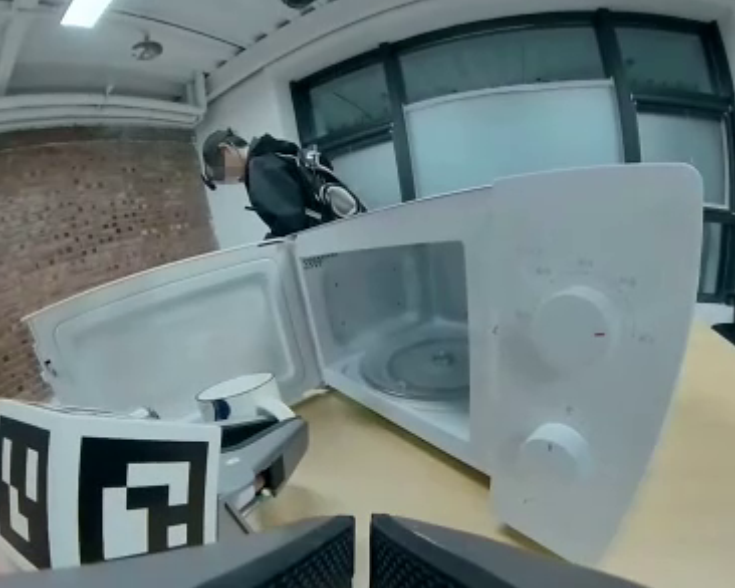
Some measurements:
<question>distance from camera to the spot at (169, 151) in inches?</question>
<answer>110.9</answer>
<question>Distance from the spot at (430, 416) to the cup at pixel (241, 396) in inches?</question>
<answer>7.3</answer>
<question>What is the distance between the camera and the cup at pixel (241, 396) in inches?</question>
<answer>9.0</answer>
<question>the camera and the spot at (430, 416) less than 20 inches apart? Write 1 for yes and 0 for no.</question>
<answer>1</answer>
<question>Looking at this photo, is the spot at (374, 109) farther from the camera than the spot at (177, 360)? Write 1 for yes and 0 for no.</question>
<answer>1</answer>
